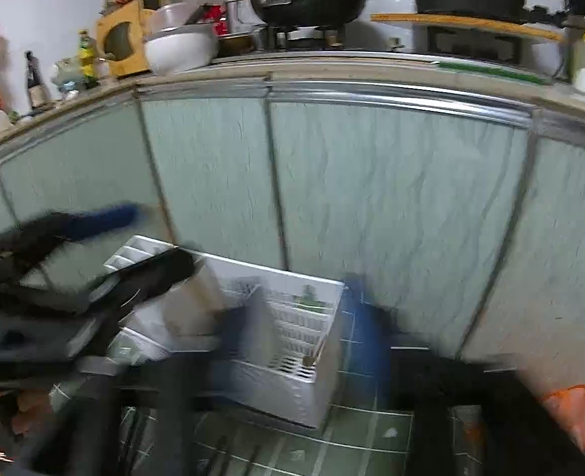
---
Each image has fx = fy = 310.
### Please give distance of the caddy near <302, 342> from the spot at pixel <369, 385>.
approx. 11.9 centimeters

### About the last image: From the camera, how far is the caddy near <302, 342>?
approx. 31.5 centimeters

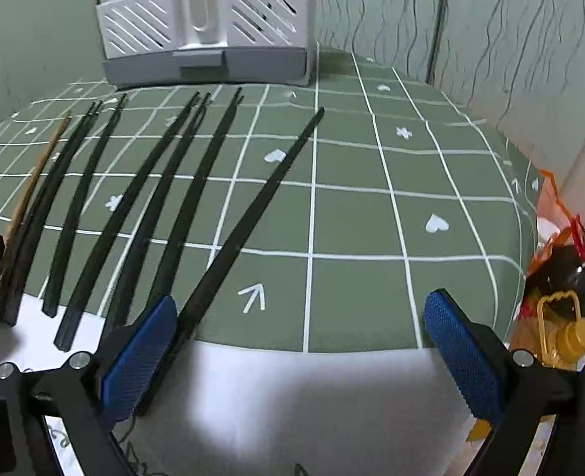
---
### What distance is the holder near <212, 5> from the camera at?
approx. 22.6 centimeters

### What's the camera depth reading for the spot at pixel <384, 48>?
approx. 51.5 centimeters

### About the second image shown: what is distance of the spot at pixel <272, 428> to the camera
approx. 9.9 centimeters

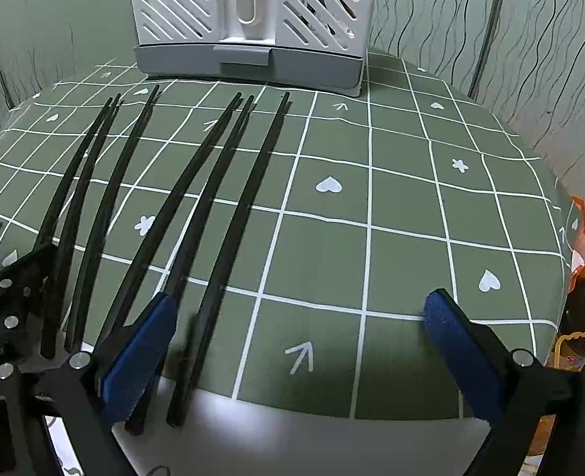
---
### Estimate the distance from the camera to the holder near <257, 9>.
approx. 21.4 centimeters

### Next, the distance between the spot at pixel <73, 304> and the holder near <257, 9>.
approx. 26.1 centimeters

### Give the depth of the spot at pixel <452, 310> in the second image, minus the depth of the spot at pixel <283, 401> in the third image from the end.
-15.8 centimeters

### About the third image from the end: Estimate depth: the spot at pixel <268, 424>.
approx. 31.0 centimeters

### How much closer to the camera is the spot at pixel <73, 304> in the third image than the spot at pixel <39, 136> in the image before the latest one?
10.4 centimeters

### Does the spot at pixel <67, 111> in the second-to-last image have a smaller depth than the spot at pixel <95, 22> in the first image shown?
yes

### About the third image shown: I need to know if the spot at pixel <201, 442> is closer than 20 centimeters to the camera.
yes

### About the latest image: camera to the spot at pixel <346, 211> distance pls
approx. 17.1 centimeters

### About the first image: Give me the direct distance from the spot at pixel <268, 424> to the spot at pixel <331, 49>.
approx. 63.9 centimeters

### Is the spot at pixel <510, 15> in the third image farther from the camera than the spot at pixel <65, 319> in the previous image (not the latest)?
yes

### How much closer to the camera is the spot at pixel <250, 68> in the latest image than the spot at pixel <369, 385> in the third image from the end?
10.0 centimeters

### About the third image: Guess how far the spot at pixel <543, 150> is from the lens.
approx. 47.1 centimeters

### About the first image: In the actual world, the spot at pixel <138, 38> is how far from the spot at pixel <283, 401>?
approx. 112.8 centimeters

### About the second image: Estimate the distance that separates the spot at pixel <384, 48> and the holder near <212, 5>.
approx. 42.0 centimeters

